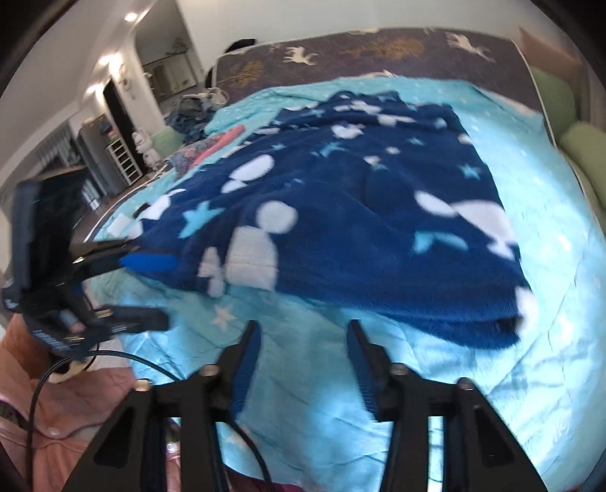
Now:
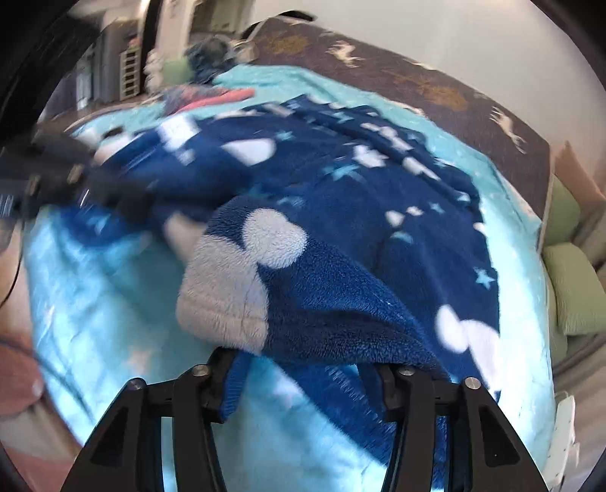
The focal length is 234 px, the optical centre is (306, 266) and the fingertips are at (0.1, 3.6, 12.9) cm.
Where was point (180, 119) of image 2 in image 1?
[194, 173]
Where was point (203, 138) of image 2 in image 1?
[217, 176]
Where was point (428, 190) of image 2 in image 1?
[408, 132]
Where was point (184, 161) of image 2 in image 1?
[209, 198]
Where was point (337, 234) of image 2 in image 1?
[331, 188]
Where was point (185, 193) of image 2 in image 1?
[217, 215]
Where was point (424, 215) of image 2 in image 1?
[405, 151]
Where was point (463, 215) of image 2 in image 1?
[446, 137]
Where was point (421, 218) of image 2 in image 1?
[402, 154]
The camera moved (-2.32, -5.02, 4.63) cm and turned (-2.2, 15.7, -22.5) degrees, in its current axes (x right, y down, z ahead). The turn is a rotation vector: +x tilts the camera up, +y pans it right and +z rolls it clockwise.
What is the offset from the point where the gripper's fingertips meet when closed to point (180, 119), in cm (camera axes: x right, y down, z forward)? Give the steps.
Same point in image 1: (194, 173)
Lens distortion: too large to triangulate
Depth ~ 14.4 cm
Right of the camera ~ -10.4 cm
Down from the camera ~ -12.2 cm
From the fingertips = (right, down, depth) - fingertips = (-10.4, -12.2, 14.4) - (0.1, 3.6, 12.9) = (-10.5, -15.8, 1.5) cm
Between the fingers? no
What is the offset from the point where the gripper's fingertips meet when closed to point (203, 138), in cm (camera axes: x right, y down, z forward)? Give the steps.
Same point in image 1: (217, 176)
Lens distortion: too large to triangulate
Depth ~ 14.9 cm
Right of the camera ~ -8.0 cm
Down from the camera ~ -10.0 cm
From the fingertips = (right, down, depth) - fingertips = (-8.0, -10.0, 14.9) - (0.1, 3.6, 12.9) = (-8.1, -13.6, 2.0) cm
Between the fingers? no
